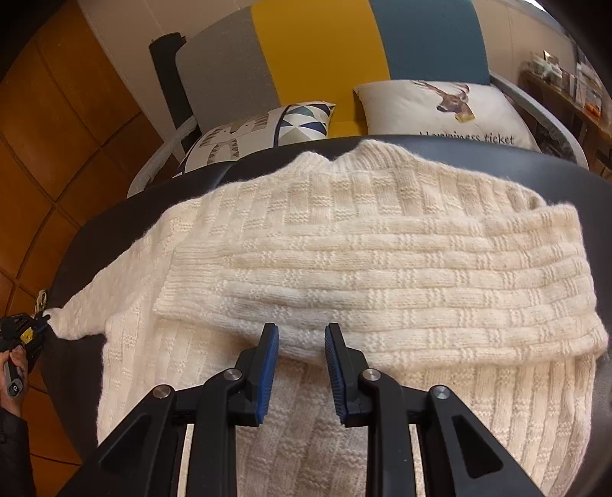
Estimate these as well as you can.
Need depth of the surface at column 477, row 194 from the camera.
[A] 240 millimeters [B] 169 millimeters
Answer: [B] 169 millimeters
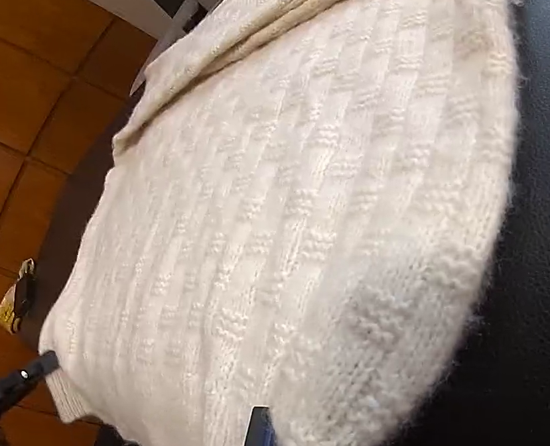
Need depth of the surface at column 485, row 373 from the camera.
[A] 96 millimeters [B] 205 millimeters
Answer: [A] 96 millimeters
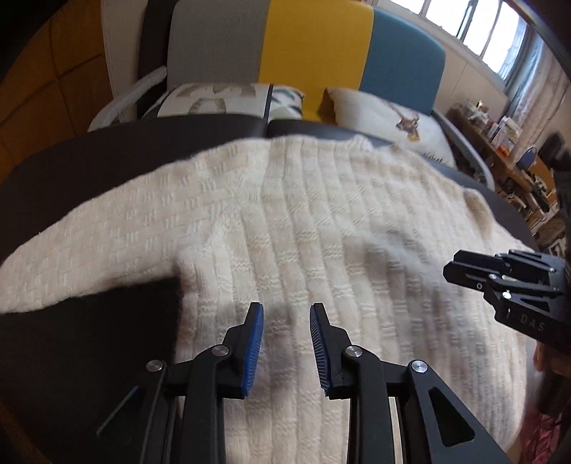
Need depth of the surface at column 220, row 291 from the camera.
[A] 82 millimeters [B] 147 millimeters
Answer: [B] 147 millimeters
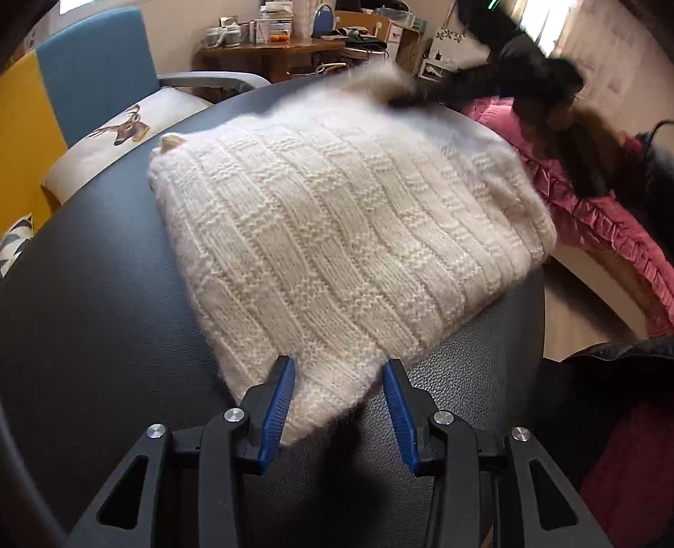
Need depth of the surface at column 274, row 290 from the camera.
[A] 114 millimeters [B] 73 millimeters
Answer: [A] 114 millimeters
